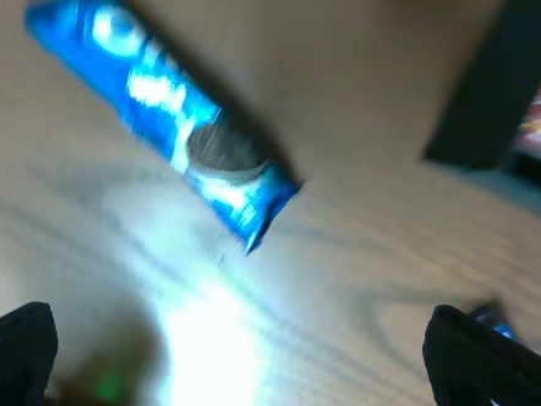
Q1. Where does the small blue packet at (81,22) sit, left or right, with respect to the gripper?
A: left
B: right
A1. A

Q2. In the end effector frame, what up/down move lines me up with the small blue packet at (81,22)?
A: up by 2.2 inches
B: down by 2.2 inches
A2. A

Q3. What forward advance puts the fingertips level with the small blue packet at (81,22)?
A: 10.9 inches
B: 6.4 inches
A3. B

